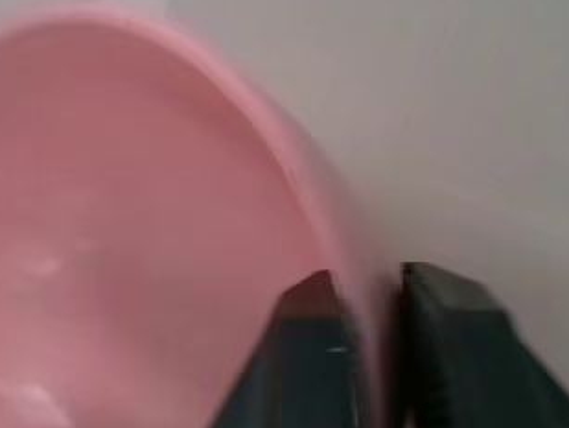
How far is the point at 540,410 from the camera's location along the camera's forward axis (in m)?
0.066

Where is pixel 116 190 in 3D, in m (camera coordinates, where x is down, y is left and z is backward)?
(-0.004, 0.034, -0.149)

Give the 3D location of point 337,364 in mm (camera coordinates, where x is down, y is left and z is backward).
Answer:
(15, -5, -70)

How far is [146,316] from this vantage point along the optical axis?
157mm

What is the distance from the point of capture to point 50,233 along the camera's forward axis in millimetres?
157

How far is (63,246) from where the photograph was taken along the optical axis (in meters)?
0.158

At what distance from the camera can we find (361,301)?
3.41 inches

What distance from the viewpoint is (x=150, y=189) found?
0.479 feet

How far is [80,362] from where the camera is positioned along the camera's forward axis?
0.163 meters

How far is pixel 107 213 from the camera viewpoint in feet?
0.498

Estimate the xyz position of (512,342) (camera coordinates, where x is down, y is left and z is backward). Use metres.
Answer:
(0.013, -0.023, -0.072)

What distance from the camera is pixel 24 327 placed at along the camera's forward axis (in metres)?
0.163
